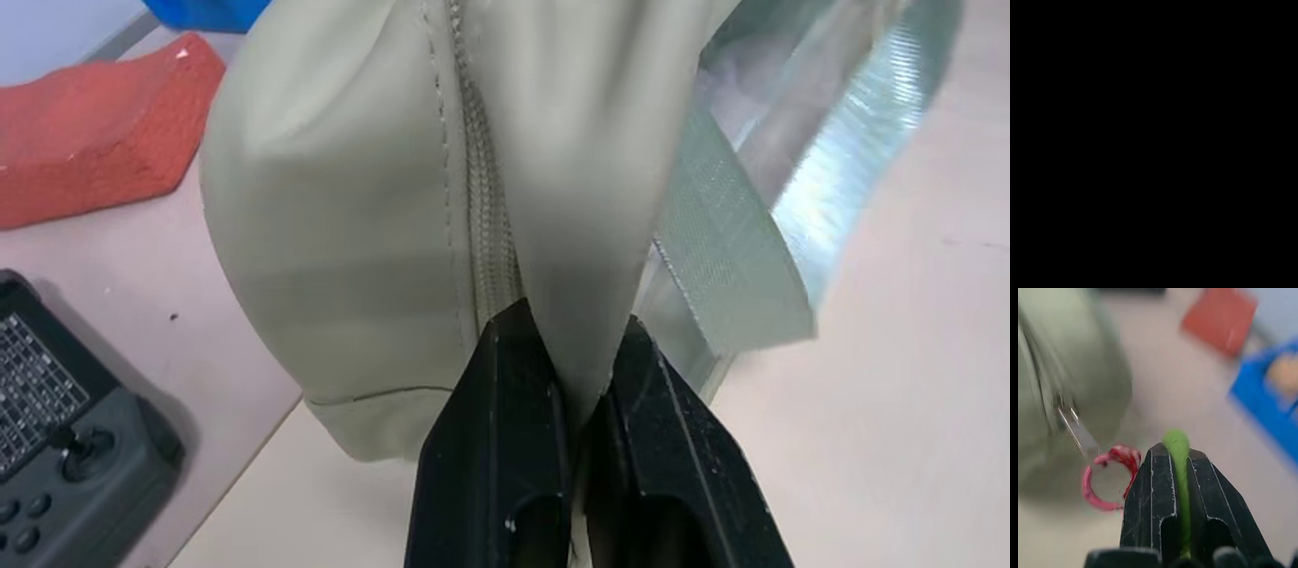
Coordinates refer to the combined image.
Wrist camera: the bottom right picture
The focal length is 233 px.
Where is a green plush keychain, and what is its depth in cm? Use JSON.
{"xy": [1175, 450], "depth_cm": 8.1}
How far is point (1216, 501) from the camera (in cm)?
6.3
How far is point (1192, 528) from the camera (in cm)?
6.8
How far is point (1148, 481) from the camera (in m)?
0.067
